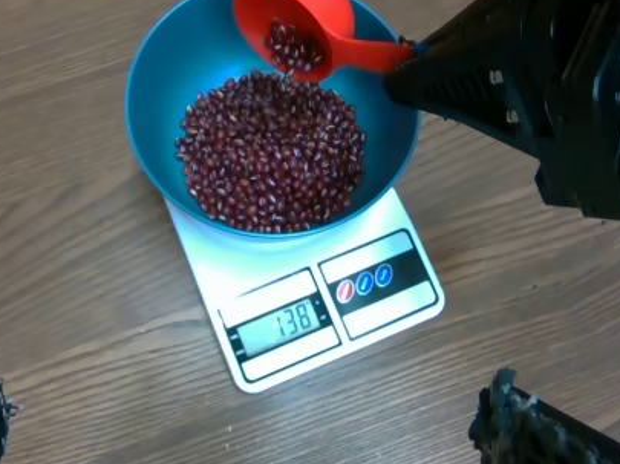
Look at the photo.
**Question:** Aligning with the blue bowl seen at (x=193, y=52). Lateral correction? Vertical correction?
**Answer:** left: 36 mm; up: 34 mm

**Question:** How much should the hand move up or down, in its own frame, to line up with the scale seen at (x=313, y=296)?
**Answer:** down: 113 mm

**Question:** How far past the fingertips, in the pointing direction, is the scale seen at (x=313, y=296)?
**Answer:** 208 mm

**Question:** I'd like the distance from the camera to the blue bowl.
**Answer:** 324 mm

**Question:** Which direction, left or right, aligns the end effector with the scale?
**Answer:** right

